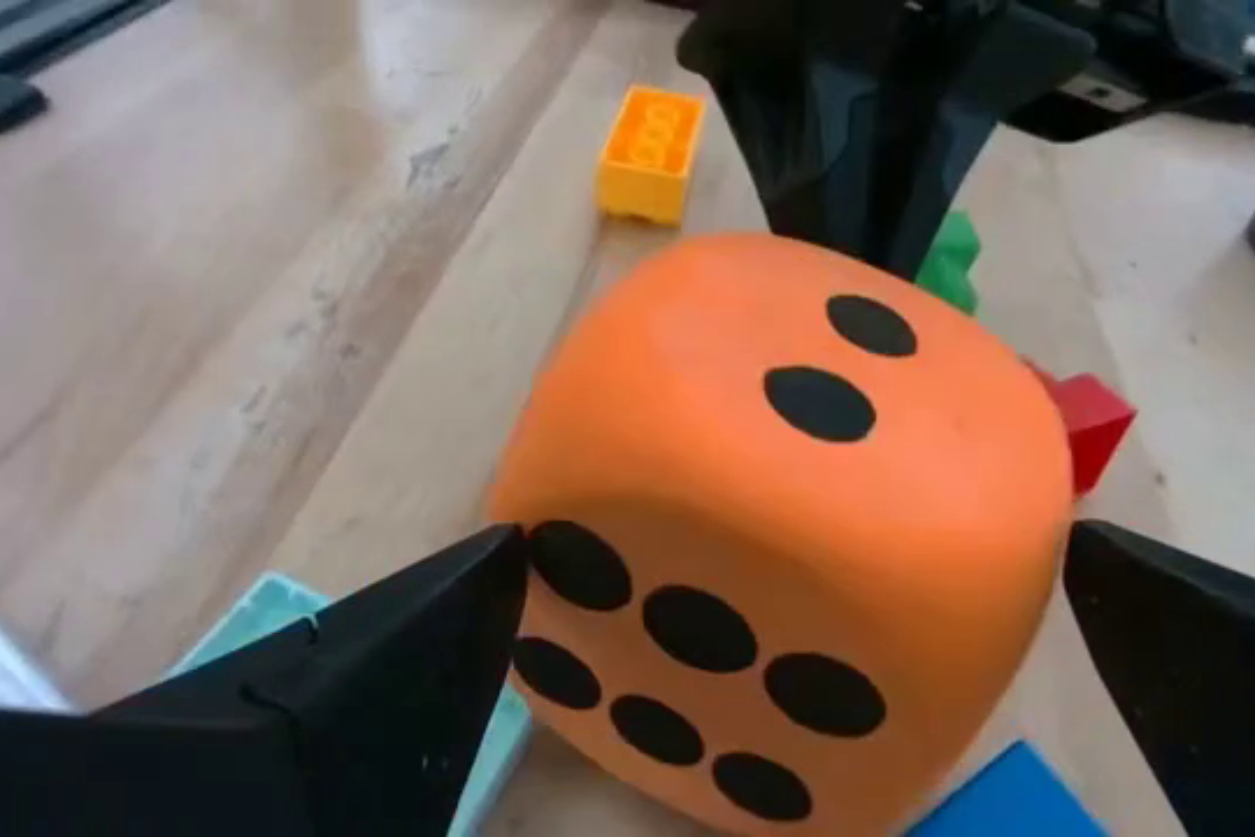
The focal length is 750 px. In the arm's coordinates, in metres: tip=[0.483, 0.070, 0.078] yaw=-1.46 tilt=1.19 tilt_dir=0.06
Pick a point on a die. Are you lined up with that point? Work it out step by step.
Die: at (789, 535)
Where the gripper would land, going straight down: (794, 548)
Offset right in the picture ≈ -0.005 m
Offset up in the picture ≈ -0.012 m
Picture right, in the arm's axes = (cos(yaw), sin(yaw)) = (cos(-1.46), sin(-1.46)) = (0.111, -0.994)
Picture up, in the arm's axes = (-sin(yaw), cos(yaw)) = (0.994, 0.111)
Move = offset right × picture right + offset up × picture up = -0.005 × (0.111, -0.994) + (-0.012) × (0.994, 0.111) = (-0.012, 0.004) m
Target = tip + move = (0.483, 0.070) + (-0.012, 0.004) = (0.471, 0.074) m
Length of the move = √((-0.012)² + 0.004²) = 0.013 m
Lined up (within 0.02 m)? 0.013 < 0.02, so yes
